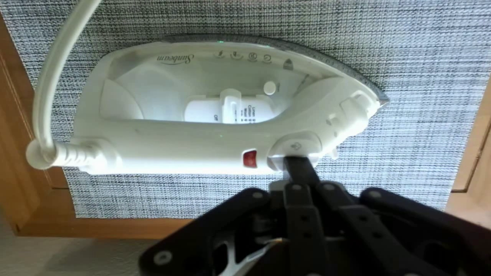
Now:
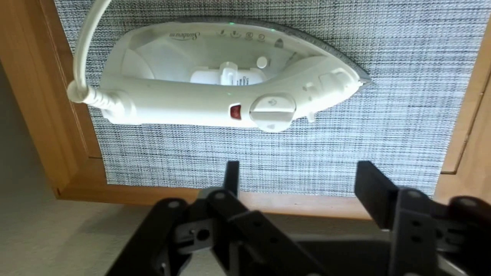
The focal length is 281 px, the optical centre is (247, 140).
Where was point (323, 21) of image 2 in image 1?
[324, 29]
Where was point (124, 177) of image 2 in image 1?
[96, 209]
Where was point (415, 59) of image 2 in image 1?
[426, 71]
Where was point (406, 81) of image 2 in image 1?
[416, 94]
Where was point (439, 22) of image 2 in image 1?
[452, 30]
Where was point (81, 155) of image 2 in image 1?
[43, 186]
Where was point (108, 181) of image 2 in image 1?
[77, 215]
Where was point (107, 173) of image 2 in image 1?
[75, 206]
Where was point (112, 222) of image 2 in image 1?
[85, 258]
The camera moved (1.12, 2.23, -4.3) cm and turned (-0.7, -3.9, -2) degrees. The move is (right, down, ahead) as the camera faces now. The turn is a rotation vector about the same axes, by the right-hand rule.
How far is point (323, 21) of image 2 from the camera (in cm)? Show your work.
Match in image 1: (324, 29)
Lens distortion: small
Without the rotation = (324, 29) rotated by (0.7, 3.9, 2) degrees = (349, 26)
Parallax in x = 349 - 323 = 26 px
Pixels from centre = 349 - 247 = 102 px
Depth = (focal length × move right - pixels from centre × move ahead) / parallax = (281 × 1.12 - 102 × (-4.3)) / 26 = (314.72 - (-438.6)) / 26 = 753.32 / 26 = 29.0 cm
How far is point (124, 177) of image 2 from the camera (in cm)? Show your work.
Match in image 1: (96, 209)
Lens distortion: small
Without the rotation = (96, 209) rotated by (0.7, 3.9, 2) degrees = (118, 198)
Parallax in y = 198 - 177 = 21 px
Pixels from centre = 198 - 140 = 58 px
Depth = (focal length × move down - pixels from centre × move ahead) / parallax = (281 × 2.23 - 58 × (-4.3)) / 21 = (626.63 - (-249.4)) / 21 = 876.03 / 21 = 41.7 cm
